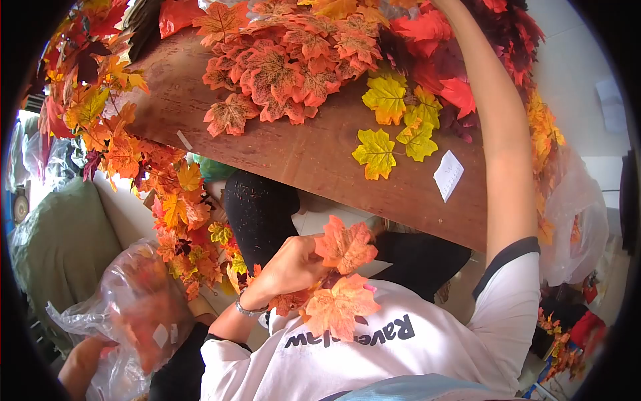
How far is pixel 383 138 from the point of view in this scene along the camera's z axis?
365mm

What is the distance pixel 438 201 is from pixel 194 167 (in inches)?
23.86

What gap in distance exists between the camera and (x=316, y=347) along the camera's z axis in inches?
8.46

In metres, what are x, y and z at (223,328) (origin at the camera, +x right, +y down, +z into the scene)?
(-0.163, 0.209, 0.265)

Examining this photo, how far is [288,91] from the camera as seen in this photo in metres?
0.286

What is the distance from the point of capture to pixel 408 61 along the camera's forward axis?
35.4 cm

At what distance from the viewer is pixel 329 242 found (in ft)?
0.877

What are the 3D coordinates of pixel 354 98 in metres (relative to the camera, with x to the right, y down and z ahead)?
(0.062, -0.196, 0.354)

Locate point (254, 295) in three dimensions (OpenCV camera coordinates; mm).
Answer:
(-91, 125, 245)

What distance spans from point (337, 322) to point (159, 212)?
0.807 meters

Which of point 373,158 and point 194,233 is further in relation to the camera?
point 194,233

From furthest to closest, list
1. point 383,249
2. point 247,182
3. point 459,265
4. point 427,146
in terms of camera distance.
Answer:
point 383,249 > point 459,265 > point 427,146 > point 247,182

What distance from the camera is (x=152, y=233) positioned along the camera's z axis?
0.739 meters

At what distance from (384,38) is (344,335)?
0.468 metres

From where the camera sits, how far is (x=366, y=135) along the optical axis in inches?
14.18

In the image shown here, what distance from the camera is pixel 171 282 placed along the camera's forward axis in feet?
2.392

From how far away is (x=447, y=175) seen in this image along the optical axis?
1.272 feet

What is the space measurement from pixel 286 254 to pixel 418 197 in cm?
28.3

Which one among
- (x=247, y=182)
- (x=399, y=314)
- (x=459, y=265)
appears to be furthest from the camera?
(x=459, y=265)

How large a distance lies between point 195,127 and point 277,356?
40.6 cm

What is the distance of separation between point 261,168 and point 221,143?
0.093 m

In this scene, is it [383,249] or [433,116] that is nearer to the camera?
[433,116]

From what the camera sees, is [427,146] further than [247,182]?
Yes
